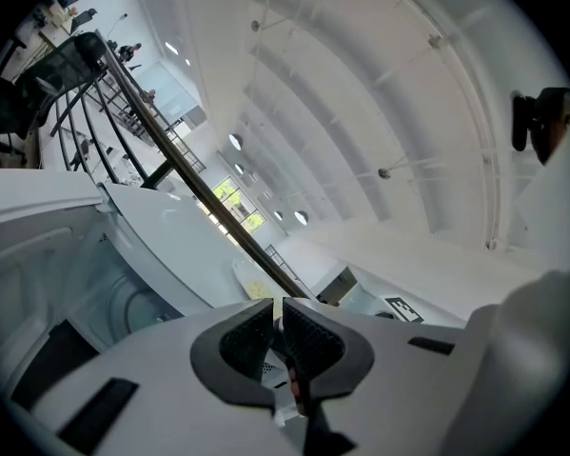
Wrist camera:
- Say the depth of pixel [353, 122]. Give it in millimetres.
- Approximately 2400 mm
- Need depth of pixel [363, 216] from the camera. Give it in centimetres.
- Approximately 398.2 cm
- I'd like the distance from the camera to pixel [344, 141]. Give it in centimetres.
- Approximately 297.1 cm
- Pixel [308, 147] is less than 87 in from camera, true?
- No
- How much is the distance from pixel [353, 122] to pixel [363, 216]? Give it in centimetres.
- Approximately 254.7 cm
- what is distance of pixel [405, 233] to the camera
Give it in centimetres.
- Approximately 280.3 cm
